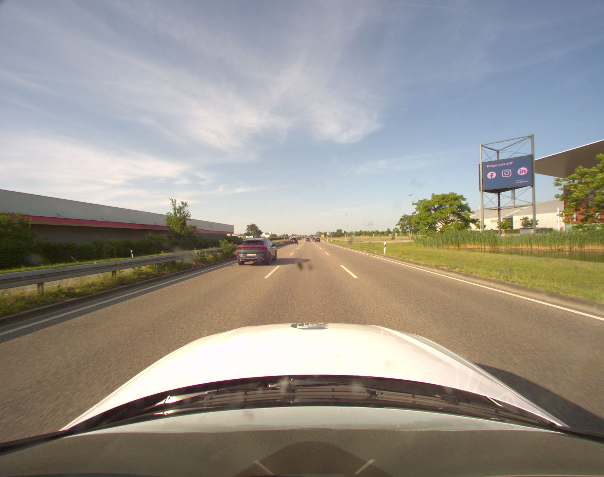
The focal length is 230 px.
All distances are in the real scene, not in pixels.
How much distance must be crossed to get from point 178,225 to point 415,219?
50.3 metres

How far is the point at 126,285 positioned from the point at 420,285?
30.6 ft

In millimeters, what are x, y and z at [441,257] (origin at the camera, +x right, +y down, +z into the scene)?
(11022, 1624, 18417)

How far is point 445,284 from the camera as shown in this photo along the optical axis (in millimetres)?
7248

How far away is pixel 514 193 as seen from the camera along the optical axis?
113 feet

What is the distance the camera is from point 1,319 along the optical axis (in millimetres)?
4147

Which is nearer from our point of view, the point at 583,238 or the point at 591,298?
the point at 591,298

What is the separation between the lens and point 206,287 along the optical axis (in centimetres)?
730

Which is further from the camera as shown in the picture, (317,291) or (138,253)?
(138,253)

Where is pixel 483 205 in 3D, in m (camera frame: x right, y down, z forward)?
(27.18, -4.82, 34.68)

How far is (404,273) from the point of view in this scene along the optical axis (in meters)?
9.50

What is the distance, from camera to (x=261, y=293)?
6.35 metres

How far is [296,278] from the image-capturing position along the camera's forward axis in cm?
861

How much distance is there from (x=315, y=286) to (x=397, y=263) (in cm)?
804

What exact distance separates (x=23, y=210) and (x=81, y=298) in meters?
41.6

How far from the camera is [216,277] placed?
926 cm

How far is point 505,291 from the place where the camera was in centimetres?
627

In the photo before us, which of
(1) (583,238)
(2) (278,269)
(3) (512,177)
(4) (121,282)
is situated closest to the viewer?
(4) (121,282)

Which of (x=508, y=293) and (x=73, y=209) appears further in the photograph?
(x=73, y=209)

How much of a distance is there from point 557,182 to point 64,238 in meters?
73.5

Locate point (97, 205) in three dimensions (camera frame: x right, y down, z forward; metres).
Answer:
(-38.35, -5.75, 41.44)

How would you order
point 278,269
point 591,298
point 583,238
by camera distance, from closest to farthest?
point 591,298
point 278,269
point 583,238

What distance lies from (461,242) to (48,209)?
6025 centimetres
